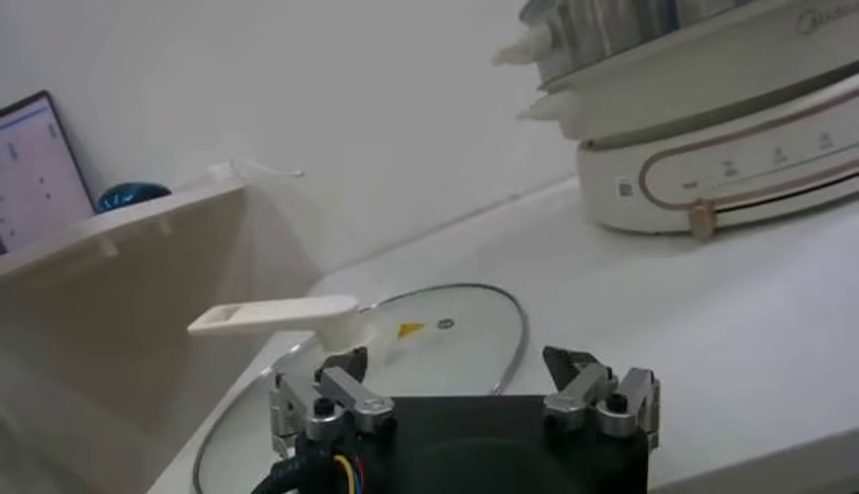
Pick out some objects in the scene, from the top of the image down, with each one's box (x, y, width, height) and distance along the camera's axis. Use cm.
tablet: [0, 91, 94, 164]; 76.6 cm
white shelf: [0, 177, 244, 104]; 44.1 cm
blue computer mouse: [97, 183, 75, 30]; 54.3 cm
glass pot lid: [193, 283, 334, 211]; 33.5 cm

